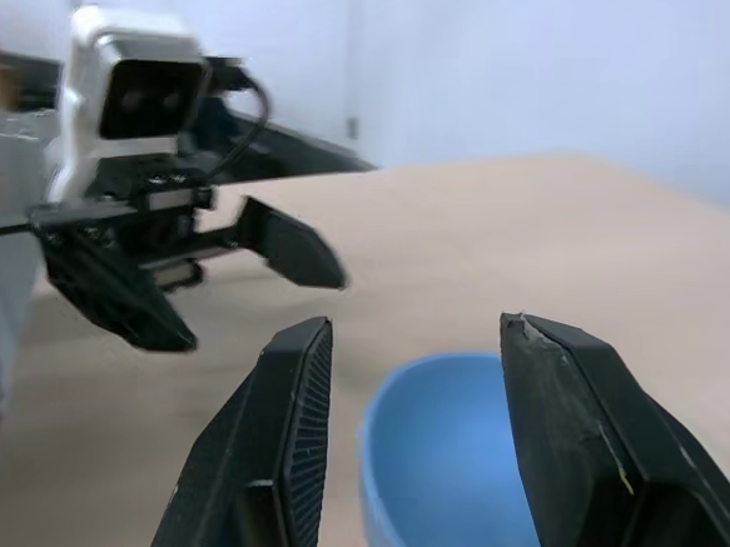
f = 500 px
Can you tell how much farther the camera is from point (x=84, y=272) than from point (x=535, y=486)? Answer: 4.6 inches
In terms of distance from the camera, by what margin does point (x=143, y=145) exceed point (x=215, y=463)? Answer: 6.5 inches
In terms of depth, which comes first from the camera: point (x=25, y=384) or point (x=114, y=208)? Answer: point (x=114, y=208)
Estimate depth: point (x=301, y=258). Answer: 9.5 inches
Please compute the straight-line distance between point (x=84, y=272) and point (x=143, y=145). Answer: 2.6 inches
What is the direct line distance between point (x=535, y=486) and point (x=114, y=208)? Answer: 7.8 inches
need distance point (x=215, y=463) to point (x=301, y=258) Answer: 7.2 inches
